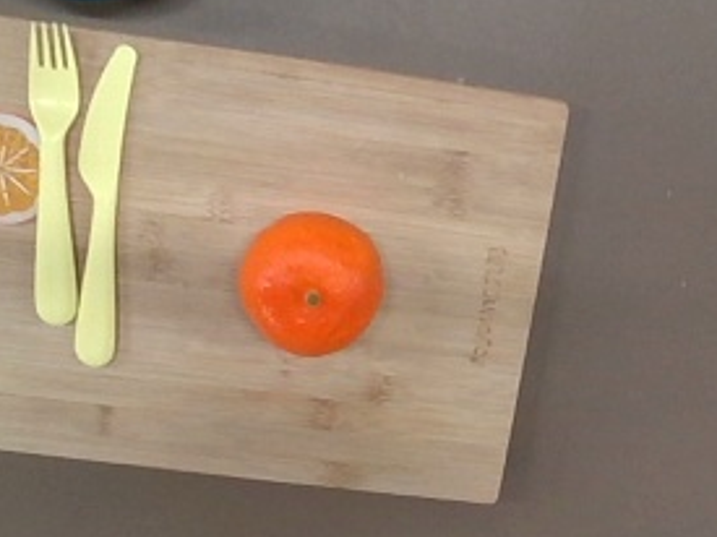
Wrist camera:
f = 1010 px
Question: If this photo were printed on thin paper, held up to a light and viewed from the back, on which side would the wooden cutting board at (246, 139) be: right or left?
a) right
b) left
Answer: a

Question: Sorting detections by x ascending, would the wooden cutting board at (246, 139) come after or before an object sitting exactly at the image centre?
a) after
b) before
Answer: b

